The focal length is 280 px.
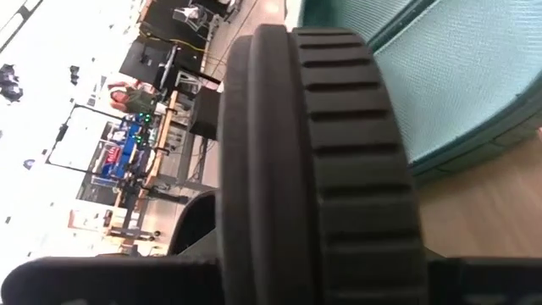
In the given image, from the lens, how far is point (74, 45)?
3.538 meters

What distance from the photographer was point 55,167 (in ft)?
11.126

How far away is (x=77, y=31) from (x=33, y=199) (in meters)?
2.201

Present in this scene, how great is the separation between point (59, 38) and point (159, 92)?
4.476ft

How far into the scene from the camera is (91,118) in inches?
139.96

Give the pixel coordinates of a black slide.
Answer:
(339, 169)

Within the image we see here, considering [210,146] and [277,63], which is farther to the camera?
[210,146]

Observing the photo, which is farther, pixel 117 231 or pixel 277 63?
pixel 117 231

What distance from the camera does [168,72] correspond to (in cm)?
372.0

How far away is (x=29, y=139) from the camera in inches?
128.53

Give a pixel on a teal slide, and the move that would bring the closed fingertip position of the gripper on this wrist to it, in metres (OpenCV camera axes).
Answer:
(457,76), offset (0.072, -0.054, 0.012)

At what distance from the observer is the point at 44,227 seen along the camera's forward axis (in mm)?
3329

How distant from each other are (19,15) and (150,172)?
1.976 m

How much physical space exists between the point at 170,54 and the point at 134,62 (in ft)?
1.647

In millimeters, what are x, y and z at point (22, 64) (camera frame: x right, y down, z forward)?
(-2954, -1062, 3203)

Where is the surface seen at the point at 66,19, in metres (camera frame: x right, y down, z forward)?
(-2.640, -1.737, 3.470)

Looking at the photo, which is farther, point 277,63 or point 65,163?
point 65,163

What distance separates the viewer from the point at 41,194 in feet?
10.915

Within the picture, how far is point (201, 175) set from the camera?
3.504m
